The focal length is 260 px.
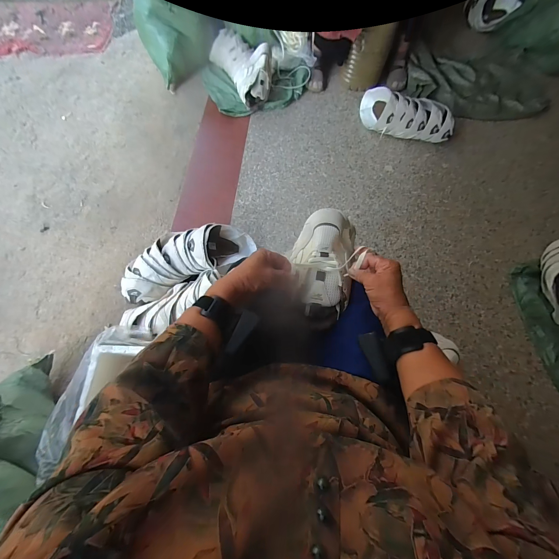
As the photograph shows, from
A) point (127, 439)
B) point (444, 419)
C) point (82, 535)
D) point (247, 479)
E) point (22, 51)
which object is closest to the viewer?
point (82, 535)

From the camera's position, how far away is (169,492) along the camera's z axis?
0.18 m

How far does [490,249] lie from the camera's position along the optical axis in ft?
3.33

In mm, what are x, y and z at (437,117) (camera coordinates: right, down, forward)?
(666, -685, 1116)

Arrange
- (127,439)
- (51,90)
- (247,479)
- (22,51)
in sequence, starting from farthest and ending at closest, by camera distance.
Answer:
(22,51) → (51,90) → (127,439) → (247,479)

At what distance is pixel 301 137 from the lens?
1.19m

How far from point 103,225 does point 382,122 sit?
1.25m

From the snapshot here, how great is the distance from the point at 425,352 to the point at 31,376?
1013 millimetres

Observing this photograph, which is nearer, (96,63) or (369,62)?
(369,62)

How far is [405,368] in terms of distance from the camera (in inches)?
13.99

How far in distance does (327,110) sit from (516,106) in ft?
3.15

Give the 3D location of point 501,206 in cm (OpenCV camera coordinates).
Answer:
(91.6, -30.1, 108.9)

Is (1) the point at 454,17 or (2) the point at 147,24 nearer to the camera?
(2) the point at 147,24

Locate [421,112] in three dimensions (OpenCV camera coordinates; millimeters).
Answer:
(602, -708, 1117)

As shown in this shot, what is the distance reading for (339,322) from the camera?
1.615ft

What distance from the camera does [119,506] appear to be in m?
0.16

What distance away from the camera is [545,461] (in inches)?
30.74

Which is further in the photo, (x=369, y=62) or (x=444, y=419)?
(x=369, y=62)

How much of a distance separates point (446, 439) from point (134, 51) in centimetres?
222.2

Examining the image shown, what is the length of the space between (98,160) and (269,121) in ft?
2.64

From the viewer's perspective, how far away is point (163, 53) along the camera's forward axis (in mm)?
1259

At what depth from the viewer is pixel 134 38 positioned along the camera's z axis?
63.61 inches

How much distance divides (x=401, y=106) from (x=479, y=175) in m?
0.45
